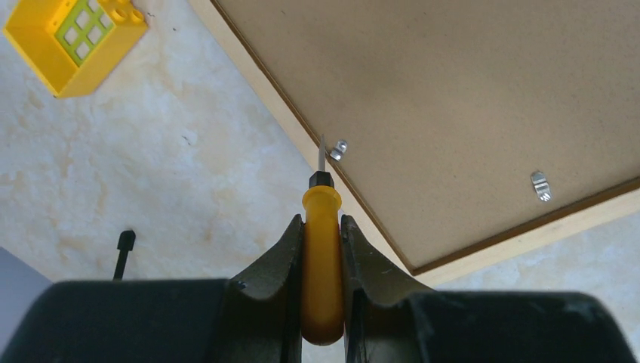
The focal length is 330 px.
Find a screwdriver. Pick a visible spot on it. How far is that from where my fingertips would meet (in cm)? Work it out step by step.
Where the fingertips would meet: pixel (325, 224), depth: about 14.9 cm
Screwdriver: pixel (321, 309), depth: about 10.0 cm
Forward = object depth - fingertip depth = 10.0 - 14.9 = -4.9 cm
Right of the fingertips: about -0.1 cm
Down from the fingertips: about 2.0 cm
Total distance = sqrt(forward^2 + right^2 + down^2) = sqrt((-4.9)^2 + (-0.1)^2 + 2.0^2) = 5.3 cm
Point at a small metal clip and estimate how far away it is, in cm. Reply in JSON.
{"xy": [539, 179], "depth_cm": 21.6}
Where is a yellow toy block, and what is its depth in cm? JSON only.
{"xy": [72, 37], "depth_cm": 27.8}
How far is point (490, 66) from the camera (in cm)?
19.8
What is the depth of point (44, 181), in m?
0.37
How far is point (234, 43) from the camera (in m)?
0.24
